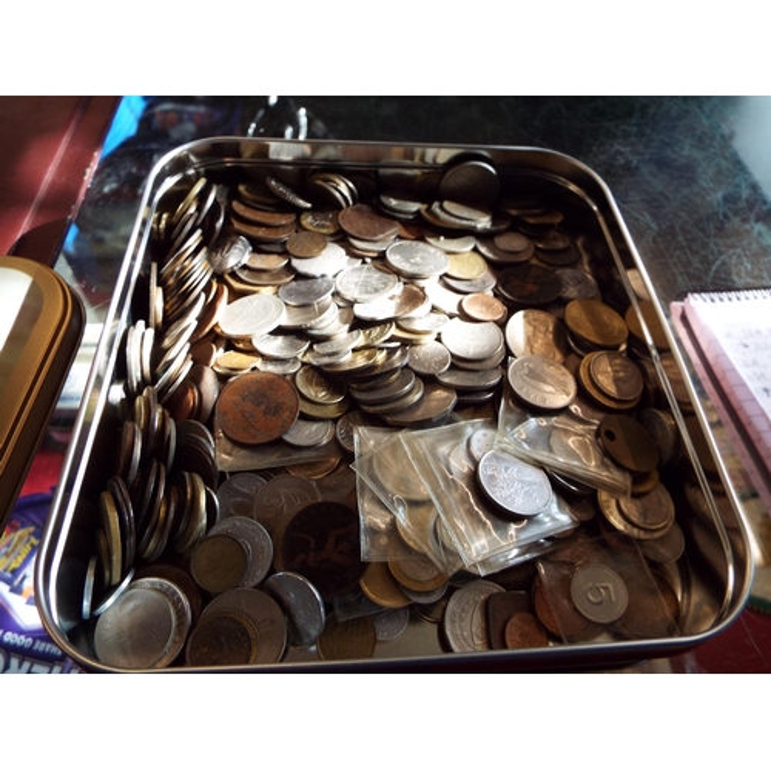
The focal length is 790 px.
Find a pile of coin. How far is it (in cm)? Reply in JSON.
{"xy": [352, 358], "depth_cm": 29.5}
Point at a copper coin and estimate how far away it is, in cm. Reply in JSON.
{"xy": [323, 546], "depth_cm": 26.2}
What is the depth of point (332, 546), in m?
0.26
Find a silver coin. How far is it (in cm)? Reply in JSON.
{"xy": [178, 611], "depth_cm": 24.7}
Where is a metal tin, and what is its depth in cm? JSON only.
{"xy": [418, 649], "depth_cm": 25.5}
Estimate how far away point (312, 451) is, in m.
0.29
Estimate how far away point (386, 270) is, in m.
0.34
